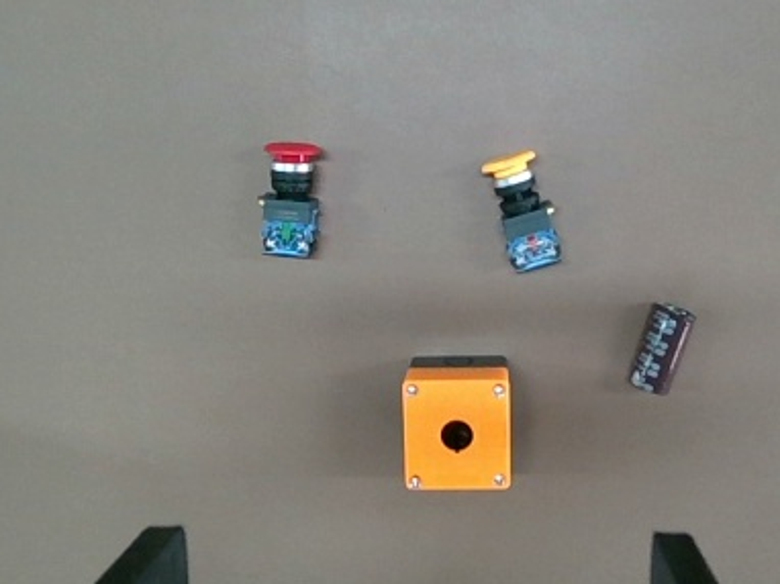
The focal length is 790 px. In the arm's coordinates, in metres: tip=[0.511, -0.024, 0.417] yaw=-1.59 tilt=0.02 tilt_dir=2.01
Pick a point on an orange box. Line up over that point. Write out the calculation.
Orange box: pixel (454, 395)
Where the gripper would land: (471, 273)
Offset right in the image ≈ -0.011 m
Offset up in the image ≈ -0.074 m
Image right, in the arm's axes = (cos(yaw), sin(yaw)) = (cos(-1.59), sin(-1.59)) = (-0.019, -1.000)
Image up, in the arm's axes = (-sin(yaw), cos(yaw)) = (1.000, -0.019)
Move = offset right × image right + offset up × image up = -0.011 × (-0.019, -1.000) + (-0.074) × (1.000, -0.019) = (-0.074, 0.012) m
New position = tip + move = (0.511, -0.024) + (-0.074, 0.012) = (0.437, -0.012) m
Distance to move = √((-0.074)² + 0.012²) = 0.075 m
Lined up already (within 0.02 m)? 0.075 ≥ 0.02, so no
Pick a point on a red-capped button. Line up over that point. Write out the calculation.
Red-capped button: pixel (284, 150)
Where the gripper would land: (471, 273)
Offset right in the image ≈ -0.126 m
Offset up in the image ≈ 0.091 m
Image right, in the arm's axes = (cos(yaw), sin(yaw)) = (cos(-1.59), sin(-1.59)) = (-0.019, -1.000)
Image up, in the arm's axes = (-sin(yaw), cos(yaw)) = (1.000, -0.019)
Move = offset right × image right + offset up × image up = -0.126 × (-0.019, -1.000) + 0.091 × (1.000, -0.019) = (0.093, 0.124) m
New position = tip + move = (0.511, -0.024) + (0.093, 0.124) = (0.604, 0.100) m
Distance to move = √(0.093² + 0.124²) = 0.155 m
Lined up already (within 0.02 m)? 0.155 ≥ 0.02, so no
